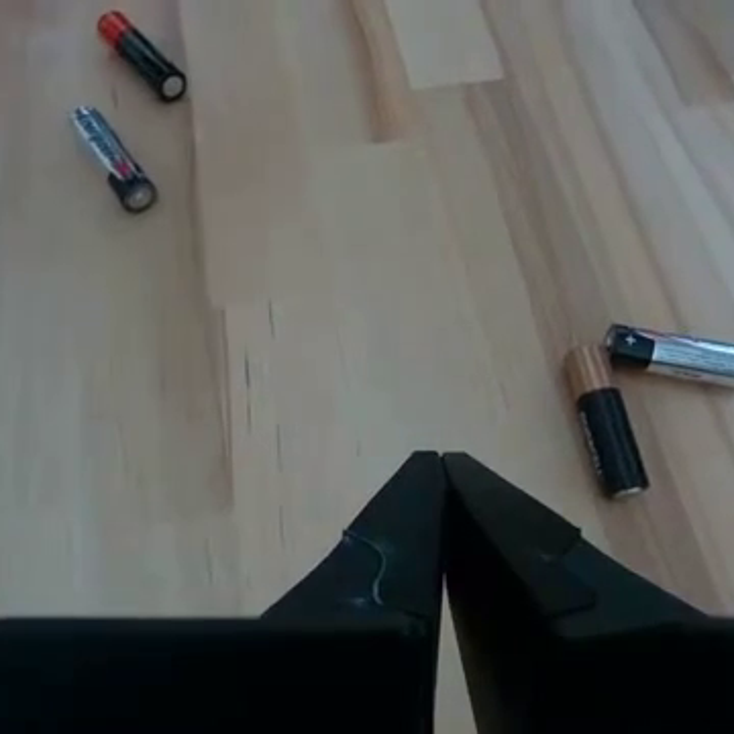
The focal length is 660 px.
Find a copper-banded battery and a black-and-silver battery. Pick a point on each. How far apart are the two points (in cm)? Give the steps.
Copper-banded battery: at (600, 406), depth ≈ 20.5 cm
Black-and-silver battery: at (677, 355), depth ≈ 21.2 cm
Difference across the image ≈ 3.2 cm
Depth difference = 21.2 - 20.5 = 0.7 cm
Total distance = √(difference across the image² + depth difference²) = √(3.2² + 0.7²) = 3.3 cm
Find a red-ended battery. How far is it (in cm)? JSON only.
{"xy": [119, 33], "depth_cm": 27.7}
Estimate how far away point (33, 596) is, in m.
0.19
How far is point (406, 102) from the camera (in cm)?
27.3
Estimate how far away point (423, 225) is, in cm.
24.6
